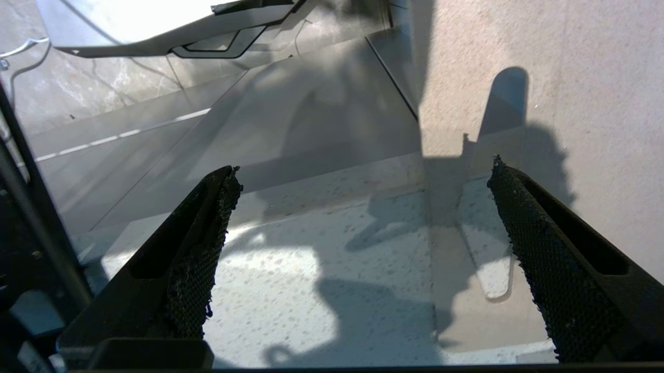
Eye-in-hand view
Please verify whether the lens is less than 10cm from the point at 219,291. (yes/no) No
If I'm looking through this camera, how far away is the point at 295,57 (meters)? 0.832m
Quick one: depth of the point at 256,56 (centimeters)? 87.0cm
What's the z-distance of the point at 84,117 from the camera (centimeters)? 94.7cm
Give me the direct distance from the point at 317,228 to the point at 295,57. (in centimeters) 73.4cm
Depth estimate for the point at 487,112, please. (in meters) 0.146m
